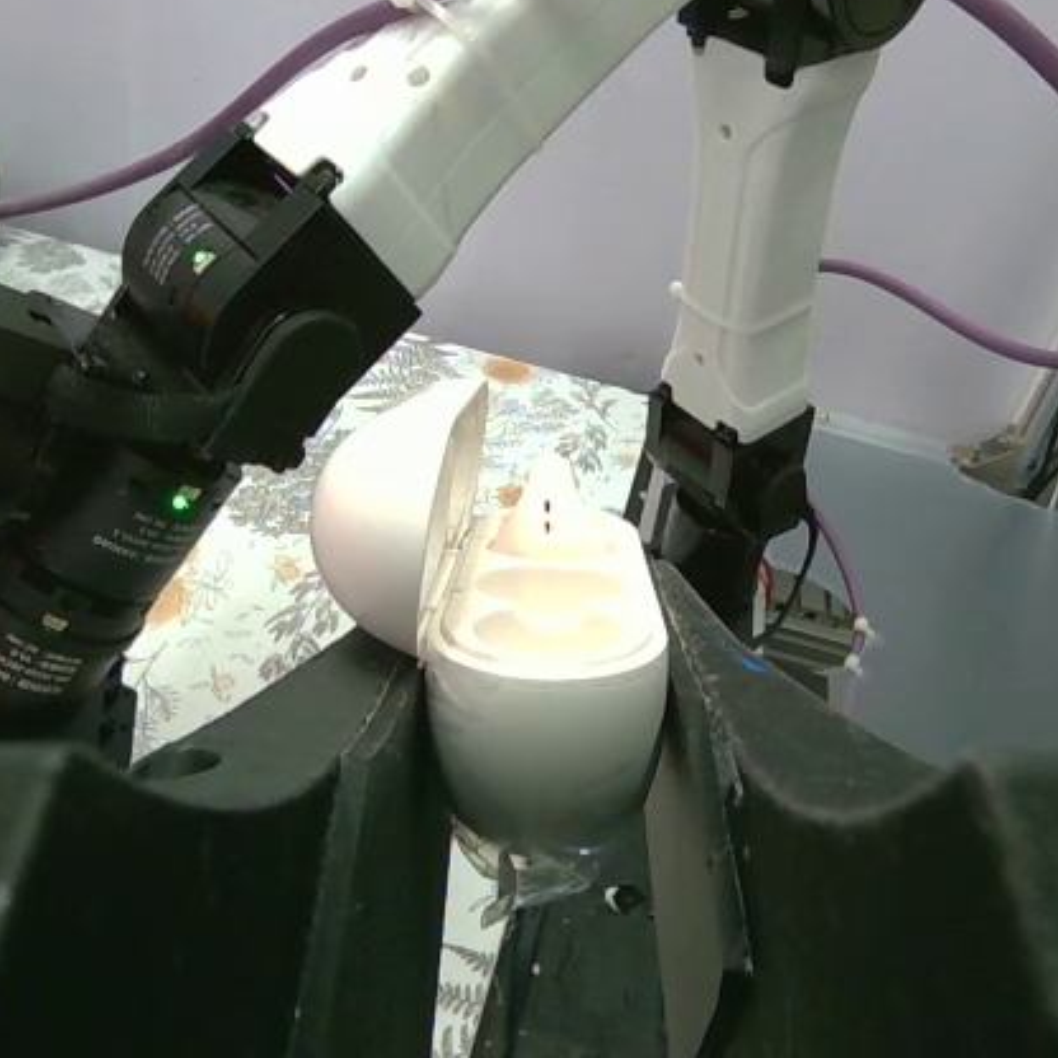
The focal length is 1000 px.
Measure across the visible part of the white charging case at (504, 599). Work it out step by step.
Physical size ≈ 5.1 cm
Opposite edges: (394, 407), (629, 815)
Size in the image = √((629 − 394)² + (815 − 407)²) = 471 px
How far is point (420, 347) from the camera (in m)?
0.827
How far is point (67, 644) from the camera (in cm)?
30.6
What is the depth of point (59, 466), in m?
0.285
